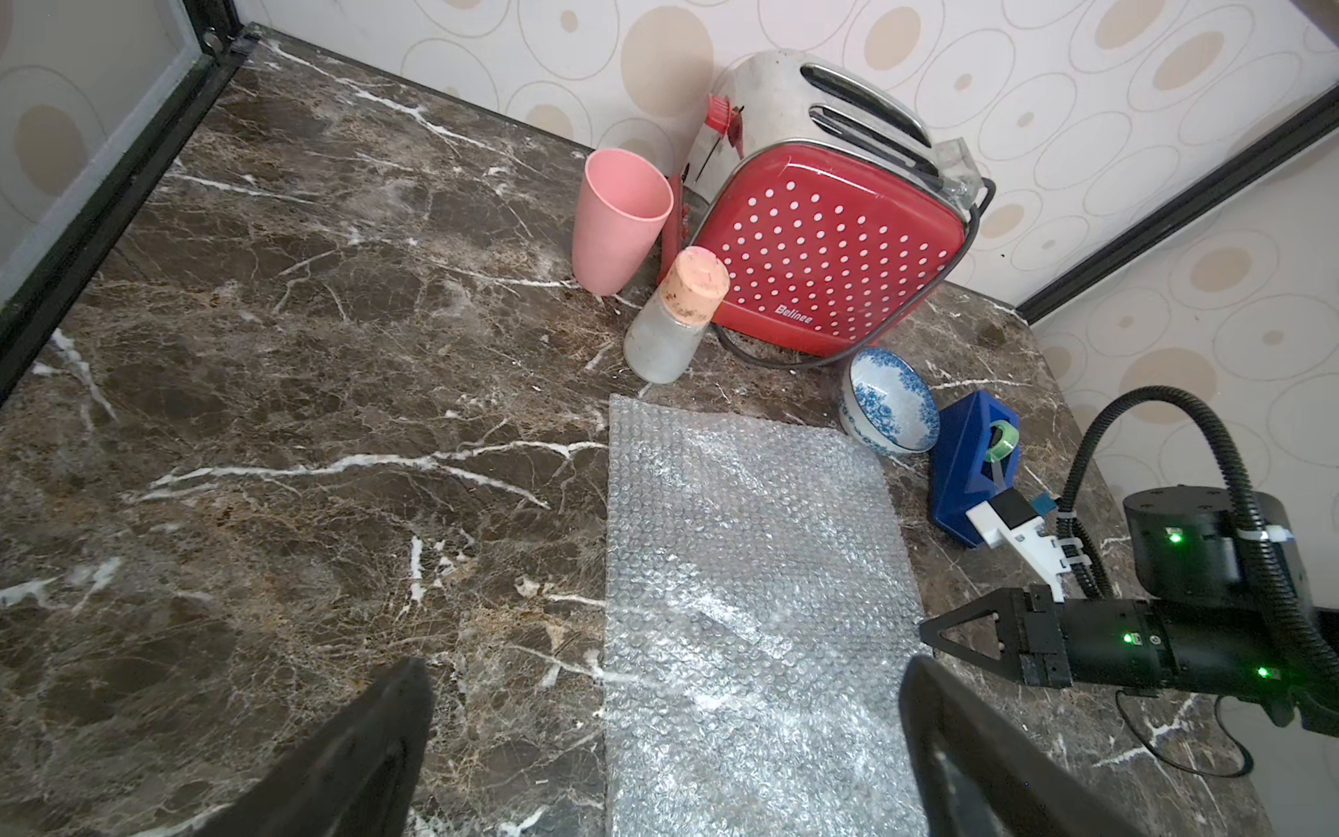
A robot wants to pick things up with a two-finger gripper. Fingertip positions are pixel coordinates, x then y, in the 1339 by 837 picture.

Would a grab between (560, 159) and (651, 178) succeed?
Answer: No

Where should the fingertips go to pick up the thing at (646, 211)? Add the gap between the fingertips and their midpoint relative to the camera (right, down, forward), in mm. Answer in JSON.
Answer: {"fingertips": [[570, 189], [666, 237]], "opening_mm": 90, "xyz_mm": [-39, -167, 411]}

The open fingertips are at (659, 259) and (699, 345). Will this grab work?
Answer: Yes

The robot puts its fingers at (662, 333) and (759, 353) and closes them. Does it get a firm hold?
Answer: No

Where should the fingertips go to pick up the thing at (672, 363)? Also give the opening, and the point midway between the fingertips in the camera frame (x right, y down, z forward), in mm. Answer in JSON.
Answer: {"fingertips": [[649, 278], [720, 328]], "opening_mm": 70, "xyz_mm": [17, -88, 385]}

